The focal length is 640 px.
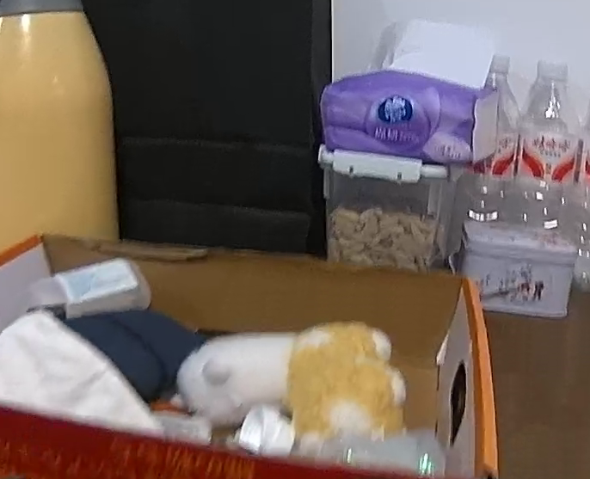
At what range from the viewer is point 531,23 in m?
0.610

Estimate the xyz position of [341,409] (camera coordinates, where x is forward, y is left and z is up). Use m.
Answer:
(0.287, -0.022, -0.078)

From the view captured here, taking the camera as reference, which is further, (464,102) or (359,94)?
(359,94)

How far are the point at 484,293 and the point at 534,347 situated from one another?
0.079 m

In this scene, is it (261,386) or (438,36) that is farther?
(438,36)

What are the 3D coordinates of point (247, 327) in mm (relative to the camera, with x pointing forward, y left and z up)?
(465, 35, -64)

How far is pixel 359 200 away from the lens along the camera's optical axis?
568 mm

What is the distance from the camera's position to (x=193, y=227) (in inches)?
24.57

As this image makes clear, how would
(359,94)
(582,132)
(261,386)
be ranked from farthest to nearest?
(582,132), (359,94), (261,386)

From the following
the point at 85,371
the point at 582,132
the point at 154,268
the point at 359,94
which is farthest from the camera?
the point at 582,132

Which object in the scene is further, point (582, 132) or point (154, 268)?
point (582, 132)

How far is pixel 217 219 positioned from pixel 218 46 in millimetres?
167

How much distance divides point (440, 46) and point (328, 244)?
220mm

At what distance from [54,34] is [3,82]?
5.8 centimetres

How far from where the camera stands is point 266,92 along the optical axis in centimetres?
57.5

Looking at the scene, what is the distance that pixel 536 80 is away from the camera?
0.617 meters

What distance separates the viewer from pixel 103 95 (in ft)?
1.727

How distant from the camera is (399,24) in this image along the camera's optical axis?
23.82 inches

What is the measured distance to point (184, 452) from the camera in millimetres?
229

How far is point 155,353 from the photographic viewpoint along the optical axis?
0.363m

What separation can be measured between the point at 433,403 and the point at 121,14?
18.33 inches

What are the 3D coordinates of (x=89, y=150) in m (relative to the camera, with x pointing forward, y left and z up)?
(0.522, 0.172, 0.079)

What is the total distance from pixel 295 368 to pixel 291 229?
0.920 feet
